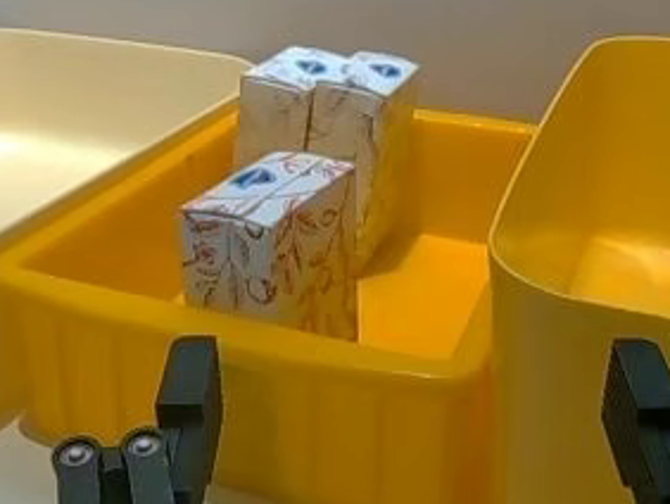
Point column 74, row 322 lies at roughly 319 mm from the camera.
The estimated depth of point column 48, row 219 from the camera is 363 mm.
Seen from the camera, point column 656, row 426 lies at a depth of 157 mm.
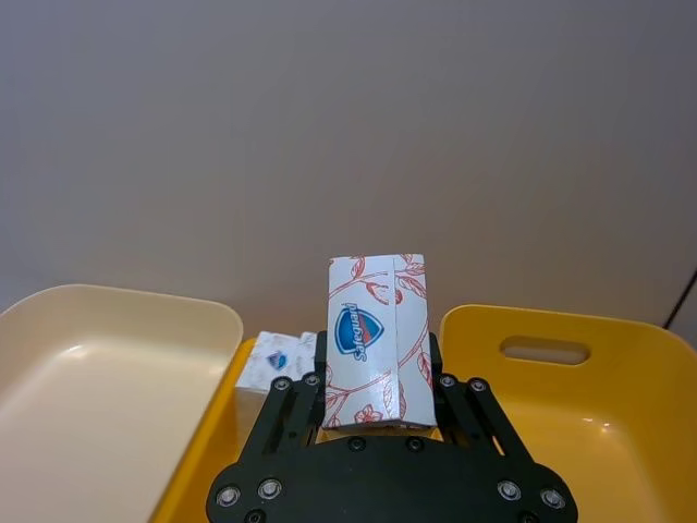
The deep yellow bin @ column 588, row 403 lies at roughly 415 mm from the camera.
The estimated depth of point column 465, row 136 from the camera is 301 mm.
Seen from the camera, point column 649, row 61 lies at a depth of 256 mm.
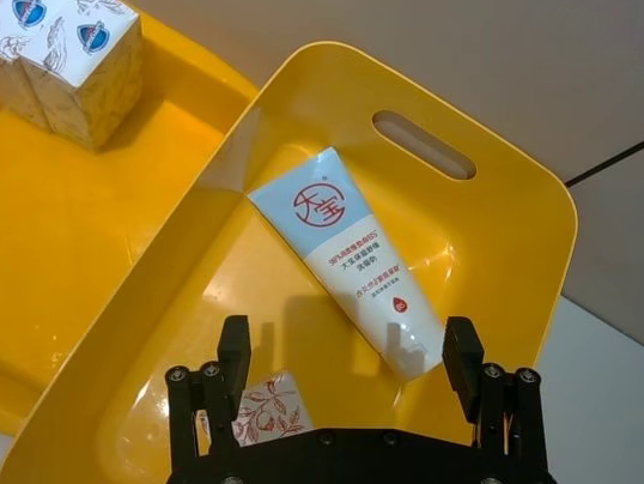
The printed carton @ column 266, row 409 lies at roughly 326 mm from the camera.
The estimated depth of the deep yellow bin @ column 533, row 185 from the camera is 301 mm.
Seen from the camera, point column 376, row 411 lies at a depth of 354 mm.
